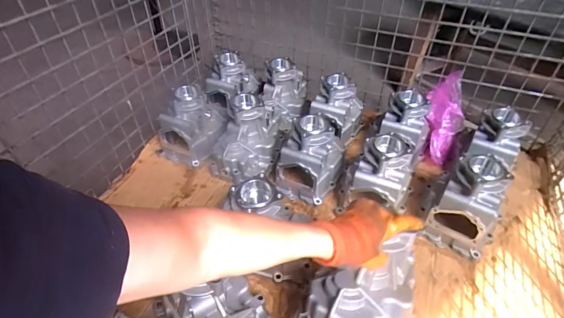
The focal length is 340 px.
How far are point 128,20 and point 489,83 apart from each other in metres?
1.020

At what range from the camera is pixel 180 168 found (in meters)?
1.043

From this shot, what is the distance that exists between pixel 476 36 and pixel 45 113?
43.75 inches

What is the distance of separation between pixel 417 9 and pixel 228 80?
617 mm

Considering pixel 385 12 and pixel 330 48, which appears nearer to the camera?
pixel 385 12

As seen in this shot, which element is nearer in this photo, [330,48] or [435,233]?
[435,233]

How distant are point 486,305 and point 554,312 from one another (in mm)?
137

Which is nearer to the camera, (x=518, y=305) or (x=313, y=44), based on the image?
(x=518, y=305)

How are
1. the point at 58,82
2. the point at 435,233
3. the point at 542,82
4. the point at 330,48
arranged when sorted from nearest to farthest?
the point at 58,82 < the point at 435,233 < the point at 542,82 < the point at 330,48

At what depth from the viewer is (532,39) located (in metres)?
0.913

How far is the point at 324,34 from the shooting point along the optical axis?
1188 mm

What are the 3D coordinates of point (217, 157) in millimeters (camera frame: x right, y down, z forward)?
(-182, -4, 972)

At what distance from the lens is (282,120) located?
1144 mm

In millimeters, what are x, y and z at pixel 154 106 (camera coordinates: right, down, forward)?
(-489, -200, 1315)

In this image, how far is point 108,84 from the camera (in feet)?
2.903

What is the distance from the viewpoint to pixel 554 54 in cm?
91.2

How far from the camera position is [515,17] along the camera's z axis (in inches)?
35.41

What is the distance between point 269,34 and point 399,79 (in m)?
0.469

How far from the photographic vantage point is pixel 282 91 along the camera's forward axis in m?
1.157

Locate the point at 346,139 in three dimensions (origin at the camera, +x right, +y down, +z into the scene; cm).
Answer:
(20.7, -6.1, 109.7)

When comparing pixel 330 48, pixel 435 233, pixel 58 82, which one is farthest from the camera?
pixel 330 48

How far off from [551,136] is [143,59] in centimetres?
121.3

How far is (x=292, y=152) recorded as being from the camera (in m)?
0.886
